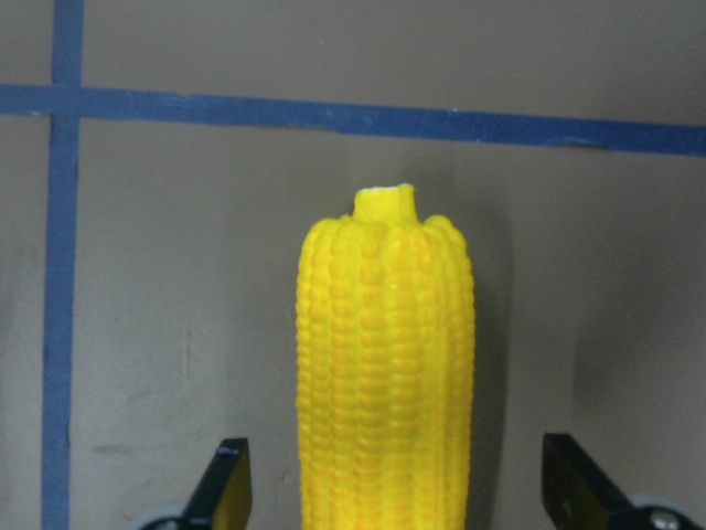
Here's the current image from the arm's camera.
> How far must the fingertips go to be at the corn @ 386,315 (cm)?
5.5
